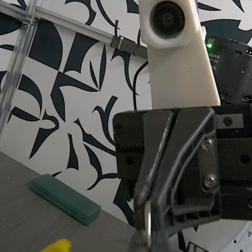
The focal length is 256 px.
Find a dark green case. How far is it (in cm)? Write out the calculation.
Location: (64, 198)
Edges: (33, 179), (96, 218)
Size in the image = √((96 - 33)² + (218 - 179)²) = 74 px
True size ≈ 19.9 cm
Depth = focal length × true size / size in the image = 256 × 19.9 / 74 = 68.8 cm
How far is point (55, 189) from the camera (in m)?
0.69
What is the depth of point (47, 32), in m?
0.86
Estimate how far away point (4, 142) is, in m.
0.90
